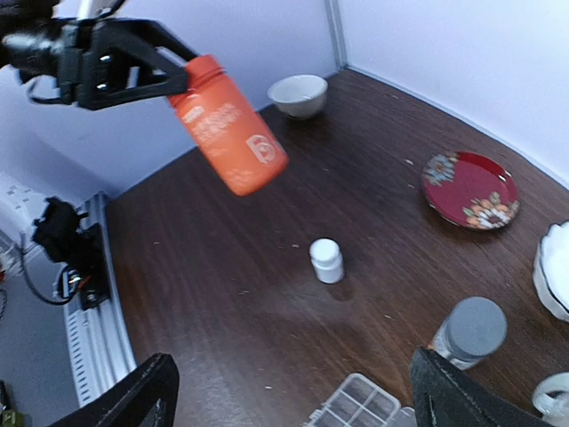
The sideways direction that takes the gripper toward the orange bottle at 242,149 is left.
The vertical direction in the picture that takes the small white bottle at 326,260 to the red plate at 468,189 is up.
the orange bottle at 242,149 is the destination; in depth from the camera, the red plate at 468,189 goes closer
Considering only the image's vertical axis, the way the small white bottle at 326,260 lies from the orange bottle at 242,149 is down.
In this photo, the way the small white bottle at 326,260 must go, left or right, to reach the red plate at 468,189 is right.
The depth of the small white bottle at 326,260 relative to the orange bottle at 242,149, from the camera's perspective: farther.
